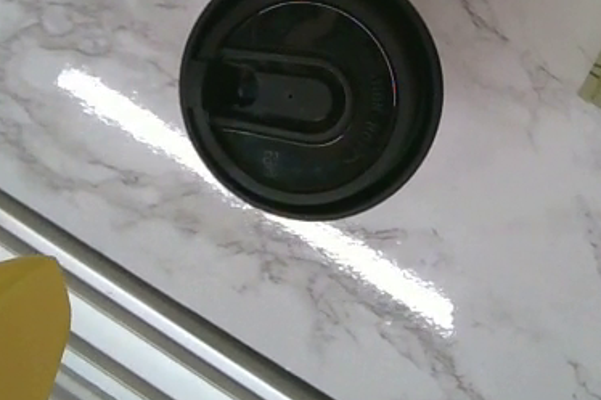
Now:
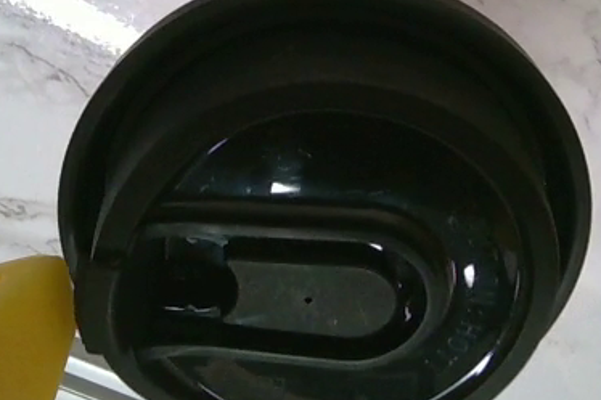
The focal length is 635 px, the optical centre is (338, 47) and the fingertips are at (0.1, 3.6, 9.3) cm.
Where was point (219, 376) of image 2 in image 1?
[248, 148]
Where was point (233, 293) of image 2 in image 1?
[256, 91]
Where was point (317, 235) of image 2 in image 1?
[297, 60]
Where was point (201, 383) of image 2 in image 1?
[238, 151]
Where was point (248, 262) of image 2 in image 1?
[264, 74]
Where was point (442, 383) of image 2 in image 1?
[356, 171]
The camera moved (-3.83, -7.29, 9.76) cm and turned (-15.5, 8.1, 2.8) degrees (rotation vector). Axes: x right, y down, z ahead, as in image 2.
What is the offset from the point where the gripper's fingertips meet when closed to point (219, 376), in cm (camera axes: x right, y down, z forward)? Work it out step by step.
Same point in image 1: (248, 148)
Lens distortion: small
Corrected for the turn = (248, 148) rotated by (15.5, -8.1, -2.8) degrees = (155, -18)
Disparity in y = -18 - 376 = -394 px
Pixels from centre = -18 - 47 = -65 px
Depth = (focal length * move down - pixels from centre * move ahead) / disparity = (635 * (-7.29) - (-65) * 9.76) / (-394) = (-4629.15 - (-634.4)) / (-394) = -3994.75 / (-394) = 10.1 cm
Right of the camera = (x - centre x) * depth / focal length = (219 - 338) * 10.1 / 635 = -1.9 cm
Down from the camera = (y - centre y) * depth / focal length = (376 - 47) * 10.1 / 635 = 5.2 cm
From the fingertips = (right, down, depth) - fingertips = (-1.9, 5.2, 10.1) - (0.1, 3.6, 9.3) = (-2.0, 1.6, 0.8) cm
Between the fingers? no
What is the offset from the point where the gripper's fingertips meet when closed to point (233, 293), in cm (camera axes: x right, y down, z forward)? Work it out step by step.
Same point in image 1: (256, 91)
Lens distortion: small
Corrected for the turn = (256, 91) rotated by (15.5, -8.1, -2.8) degrees = (158, -78)
Disparity in y = -78 - 293 = -371 px
Pixels from centre = -78 - 47 = -125 px
Depth = (focal length * move down - pixels from centre * move ahead) / disparity = (635 * (-7.29) - (-125) * 9.76) / (-371) = (-4629.15 - (-1220)) / (-371) = -3409.15 / (-371) = 9.2 cm
Right of the camera = (x - centre x) * depth / focal length = (233 - 338) * 9.2 / 635 = -1.5 cm
Down from the camera = (y - centre y) * depth / focal length = (293 - 47) * 9.2 / 635 = 3.6 cm
From the fingertips = (right, down, depth) - fingertips = (-1.5, 3.6, 9.2) - (0.1, 3.6, 9.3) = (-1.6, 0.0, -0.1) cm
Between the fingers? yes
